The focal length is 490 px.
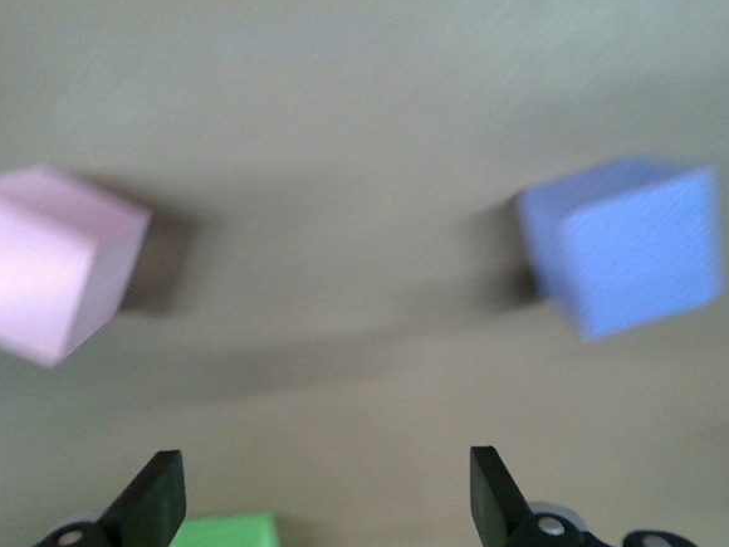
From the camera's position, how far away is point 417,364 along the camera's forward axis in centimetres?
28.9

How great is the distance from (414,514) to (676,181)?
0.839ft

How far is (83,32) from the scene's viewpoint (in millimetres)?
231

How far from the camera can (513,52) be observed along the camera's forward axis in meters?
0.235

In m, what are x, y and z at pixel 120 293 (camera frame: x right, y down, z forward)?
(-0.137, 0.011, 0.269)

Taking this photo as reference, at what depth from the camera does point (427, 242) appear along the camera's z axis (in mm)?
265

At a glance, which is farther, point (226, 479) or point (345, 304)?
point (226, 479)

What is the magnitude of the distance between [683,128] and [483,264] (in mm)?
121

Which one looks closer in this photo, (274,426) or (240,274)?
(240,274)

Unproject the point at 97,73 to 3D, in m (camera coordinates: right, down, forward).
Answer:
(-0.131, -0.098, 0.236)

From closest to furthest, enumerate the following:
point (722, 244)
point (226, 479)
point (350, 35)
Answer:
point (350, 35)
point (722, 244)
point (226, 479)

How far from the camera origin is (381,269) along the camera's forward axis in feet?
0.884

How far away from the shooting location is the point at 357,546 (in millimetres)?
333

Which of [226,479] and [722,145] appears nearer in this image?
[722,145]

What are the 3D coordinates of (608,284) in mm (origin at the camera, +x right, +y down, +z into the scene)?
(104, 5, 207)

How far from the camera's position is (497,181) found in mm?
255

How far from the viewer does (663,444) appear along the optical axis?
31.0cm

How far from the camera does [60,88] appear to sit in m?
0.238

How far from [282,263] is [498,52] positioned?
0.503 feet

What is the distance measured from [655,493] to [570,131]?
24.8 cm

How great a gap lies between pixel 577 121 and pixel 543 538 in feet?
0.686

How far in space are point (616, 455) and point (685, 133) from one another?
0.200m

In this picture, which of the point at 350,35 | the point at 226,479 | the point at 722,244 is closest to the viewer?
the point at 350,35
